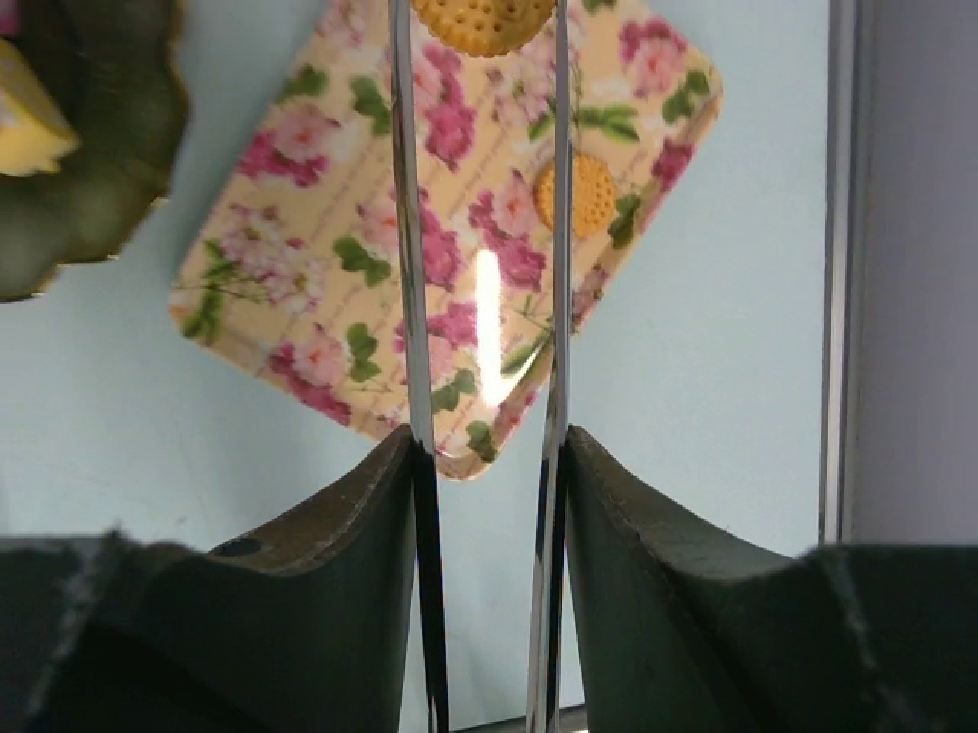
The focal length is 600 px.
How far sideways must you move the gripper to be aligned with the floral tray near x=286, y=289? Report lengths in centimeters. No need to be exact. 12 centimeters to the left
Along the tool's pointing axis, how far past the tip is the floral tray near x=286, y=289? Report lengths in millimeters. 175 millimeters
